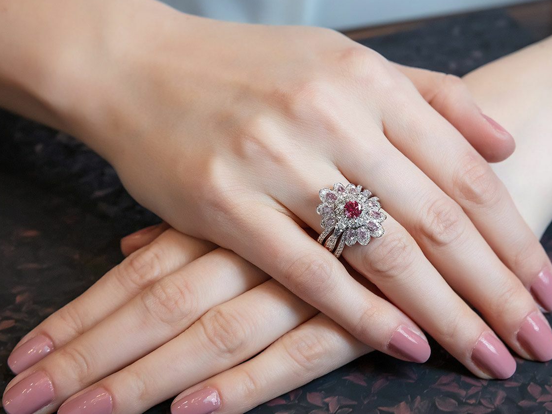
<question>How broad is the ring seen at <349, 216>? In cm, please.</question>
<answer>2.1 cm</answer>
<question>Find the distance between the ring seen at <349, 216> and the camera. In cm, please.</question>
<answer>26.1 cm</answer>
